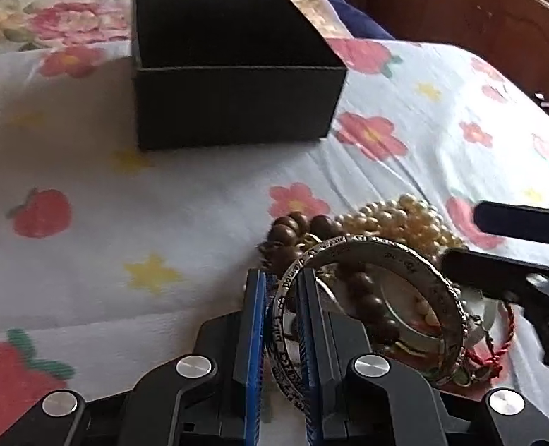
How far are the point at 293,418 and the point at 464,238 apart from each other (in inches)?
6.18

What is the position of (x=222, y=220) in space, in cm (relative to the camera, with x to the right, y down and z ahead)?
(-2.8, -0.1, 23.1)

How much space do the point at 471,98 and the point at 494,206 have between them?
0.757 ft

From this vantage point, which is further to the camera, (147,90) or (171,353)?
(147,90)

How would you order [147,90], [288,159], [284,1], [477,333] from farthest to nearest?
[284,1] > [288,159] > [147,90] > [477,333]

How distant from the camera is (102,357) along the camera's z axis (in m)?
0.17

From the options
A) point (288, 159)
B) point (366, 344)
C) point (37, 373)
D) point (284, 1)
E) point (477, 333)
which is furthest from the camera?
point (284, 1)

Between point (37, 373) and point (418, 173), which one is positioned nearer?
point (37, 373)

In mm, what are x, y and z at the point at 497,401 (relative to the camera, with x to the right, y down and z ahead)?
(40, 34, 68)

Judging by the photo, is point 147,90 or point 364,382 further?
point 147,90

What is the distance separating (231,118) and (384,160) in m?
0.11

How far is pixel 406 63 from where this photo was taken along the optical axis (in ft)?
1.33

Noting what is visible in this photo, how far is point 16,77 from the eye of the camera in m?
0.28

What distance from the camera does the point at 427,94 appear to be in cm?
37.2

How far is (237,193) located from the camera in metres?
0.25

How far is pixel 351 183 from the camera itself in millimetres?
269

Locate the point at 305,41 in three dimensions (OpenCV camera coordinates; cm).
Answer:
(2.2, -13.1, 29.7)

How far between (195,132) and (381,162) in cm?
12.7

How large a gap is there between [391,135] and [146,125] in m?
0.18

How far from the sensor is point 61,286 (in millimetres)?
186

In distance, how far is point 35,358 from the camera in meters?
0.16

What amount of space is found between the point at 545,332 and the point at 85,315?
18.9 cm

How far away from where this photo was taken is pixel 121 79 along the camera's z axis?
0.988 feet
